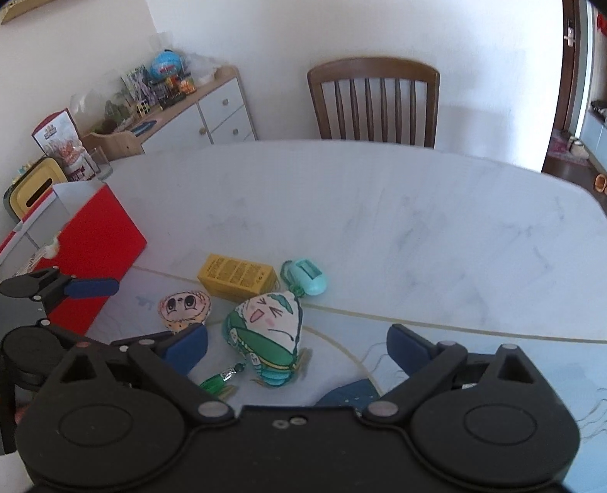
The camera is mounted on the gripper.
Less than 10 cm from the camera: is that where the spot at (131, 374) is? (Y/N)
Y.
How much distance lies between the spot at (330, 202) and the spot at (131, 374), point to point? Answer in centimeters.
30.4 cm.
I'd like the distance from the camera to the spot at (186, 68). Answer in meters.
0.926 m.
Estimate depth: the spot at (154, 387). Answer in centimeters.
6.2 cm.
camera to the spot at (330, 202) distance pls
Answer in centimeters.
34.7 cm.
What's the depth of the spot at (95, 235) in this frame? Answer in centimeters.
28.1 cm.
